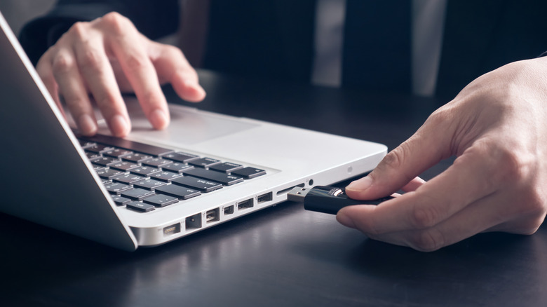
Query: What's the camera's distance to the usb flash drive at column 326, row 198? A rough figure will do. Spell it out.
Result: Fifty-three centimetres
Query: What's the camera's distance to the black keyboard key at column 127, row 144? A rough figure will do. Spell it out.
Result: Sixty-eight centimetres
Query: What's the camera's distance to pixel column 489, row 216? A rough figure will do. Spell it out.
Result: Fifty-one centimetres
Query: What's the camera's distance to pixel column 505, row 109? A rough figure will do. Spell it out.
Result: Fifty-one centimetres
Query: What's the camera's distance to pixel column 500, row 148? A rough figure will do. Spell it out.
Result: Fifty centimetres
